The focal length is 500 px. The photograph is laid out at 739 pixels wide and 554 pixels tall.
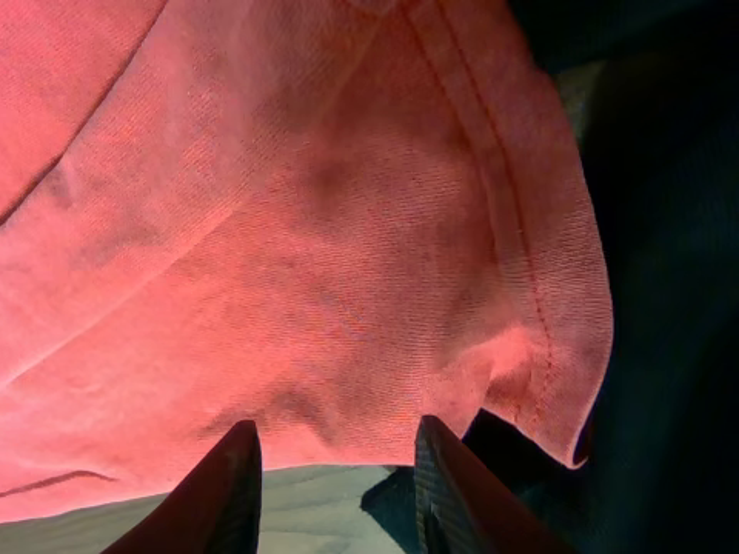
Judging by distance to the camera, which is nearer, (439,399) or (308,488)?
(439,399)

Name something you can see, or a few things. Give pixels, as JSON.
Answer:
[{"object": "black cloth", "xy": [710, 233]}]

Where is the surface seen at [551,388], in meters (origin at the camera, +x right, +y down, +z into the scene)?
(0.041, 0.025, 0.116)

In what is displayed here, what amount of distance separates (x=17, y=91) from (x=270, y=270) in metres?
0.084

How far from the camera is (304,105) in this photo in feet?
0.354

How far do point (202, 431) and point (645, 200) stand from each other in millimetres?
149

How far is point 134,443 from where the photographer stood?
18.2 cm

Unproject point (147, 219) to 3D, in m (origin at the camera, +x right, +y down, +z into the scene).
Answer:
(-0.062, -0.016, 0.134)

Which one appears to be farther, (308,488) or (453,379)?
(308,488)

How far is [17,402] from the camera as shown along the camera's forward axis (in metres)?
0.187

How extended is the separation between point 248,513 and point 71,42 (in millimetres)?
116

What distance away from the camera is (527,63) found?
0.092 meters

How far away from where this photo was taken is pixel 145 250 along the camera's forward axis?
0.460 ft

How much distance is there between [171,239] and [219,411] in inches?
2.47

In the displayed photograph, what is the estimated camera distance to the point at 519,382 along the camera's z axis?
0.124m

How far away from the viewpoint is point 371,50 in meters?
0.101

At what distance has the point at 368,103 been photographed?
0.351 ft

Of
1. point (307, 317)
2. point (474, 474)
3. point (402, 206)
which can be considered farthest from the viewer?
point (307, 317)
